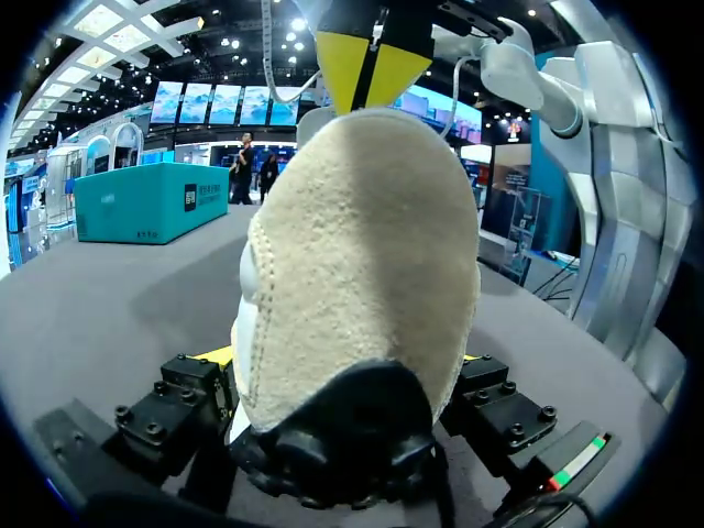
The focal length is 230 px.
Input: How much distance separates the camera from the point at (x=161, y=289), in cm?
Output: around 18 centimetres
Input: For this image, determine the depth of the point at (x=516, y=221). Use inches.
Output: around 75 inches
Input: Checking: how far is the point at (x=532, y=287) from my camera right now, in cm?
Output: around 85 centimetres
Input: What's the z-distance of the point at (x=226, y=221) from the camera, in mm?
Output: around 519 millimetres
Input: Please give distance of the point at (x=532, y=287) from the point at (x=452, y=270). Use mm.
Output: around 1201 millimetres
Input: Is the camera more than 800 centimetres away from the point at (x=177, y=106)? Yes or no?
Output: no
